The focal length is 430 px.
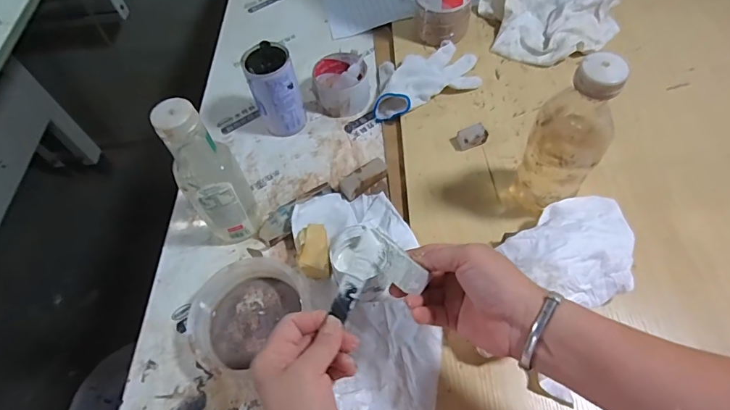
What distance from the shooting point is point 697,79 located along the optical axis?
619mm

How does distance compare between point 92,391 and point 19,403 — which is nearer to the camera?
point 92,391

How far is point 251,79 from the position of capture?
0.562 metres

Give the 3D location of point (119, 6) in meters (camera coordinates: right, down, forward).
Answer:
(-0.682, -0.552, 1.196)

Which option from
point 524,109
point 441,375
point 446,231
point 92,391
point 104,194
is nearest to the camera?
point 441,375

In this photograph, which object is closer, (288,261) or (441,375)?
(441,375)

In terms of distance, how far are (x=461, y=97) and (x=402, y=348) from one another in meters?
0.372

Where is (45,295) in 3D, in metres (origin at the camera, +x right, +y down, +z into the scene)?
(-1.055, 0.298, 1.435)

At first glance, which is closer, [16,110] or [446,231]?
[446,231]

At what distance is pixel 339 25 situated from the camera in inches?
30.03

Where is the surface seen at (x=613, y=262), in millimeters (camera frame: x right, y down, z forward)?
(245, 57, 422)

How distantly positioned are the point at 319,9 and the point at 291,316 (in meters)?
0.632

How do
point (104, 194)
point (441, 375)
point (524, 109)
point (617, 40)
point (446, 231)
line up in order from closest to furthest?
1. point (441, 375)
2. point (446, 231)
3. point (524, 109)
4. point (617, 40)
5. point (104, 194)

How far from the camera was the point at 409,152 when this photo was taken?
0.589 metres

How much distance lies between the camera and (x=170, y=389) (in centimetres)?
46.7

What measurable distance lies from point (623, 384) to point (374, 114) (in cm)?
47.2

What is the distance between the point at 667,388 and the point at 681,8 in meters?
0.689

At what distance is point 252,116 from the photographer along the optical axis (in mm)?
678

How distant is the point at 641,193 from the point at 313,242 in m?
0.409

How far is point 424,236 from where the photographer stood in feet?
1.700

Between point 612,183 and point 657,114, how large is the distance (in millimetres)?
147

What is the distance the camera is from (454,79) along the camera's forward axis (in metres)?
0.638

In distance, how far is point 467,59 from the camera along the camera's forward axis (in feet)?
2.181
